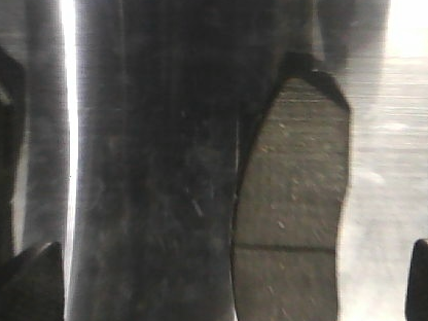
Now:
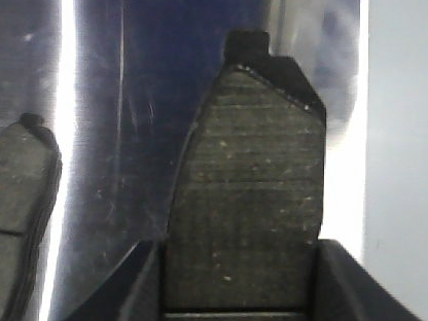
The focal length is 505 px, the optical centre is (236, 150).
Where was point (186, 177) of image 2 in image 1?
moved
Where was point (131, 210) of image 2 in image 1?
[130, 192]
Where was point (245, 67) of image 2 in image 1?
moved
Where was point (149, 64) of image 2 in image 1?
out of view
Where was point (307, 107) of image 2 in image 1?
moved
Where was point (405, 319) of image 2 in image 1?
on the gripper
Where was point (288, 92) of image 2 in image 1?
moved
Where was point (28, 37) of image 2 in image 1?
out of view
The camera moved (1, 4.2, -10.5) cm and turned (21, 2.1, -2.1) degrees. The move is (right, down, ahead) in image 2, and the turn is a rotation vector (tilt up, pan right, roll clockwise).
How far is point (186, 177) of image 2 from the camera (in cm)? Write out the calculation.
Match in image 1: it moved, so can't triangulate
Depth ≈ 11.3 cm
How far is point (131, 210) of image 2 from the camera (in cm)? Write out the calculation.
Match in image 1: (130, 192)
Lens distortion: small
With the camera's turn undone = (130, 192) rotated by (-21, -2.1, 2.1) degrees = (93, 390)
Disparity in y = 390 - 210 = 180 px
Pixels from centre = 390 - 150 = 240 px
Depth = (focal length × move down - pixels from centre × move ahead) / disparity = (505 × 4.2 - 240 × (-10.5)) / 180 = (2121 - (-2520)) / 180 = 4641 / 180 = 25.8 cm
